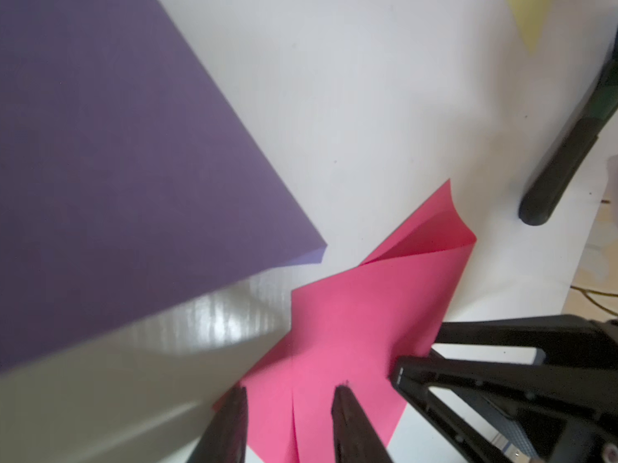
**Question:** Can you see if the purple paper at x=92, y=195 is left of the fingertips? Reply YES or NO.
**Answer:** YES.

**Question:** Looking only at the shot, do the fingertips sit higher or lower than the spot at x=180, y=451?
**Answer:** Higher.

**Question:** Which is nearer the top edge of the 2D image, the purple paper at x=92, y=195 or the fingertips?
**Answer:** The purple paper at x=92, y=195.

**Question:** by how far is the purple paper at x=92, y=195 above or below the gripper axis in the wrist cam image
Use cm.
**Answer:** Up by 7.0 cm.

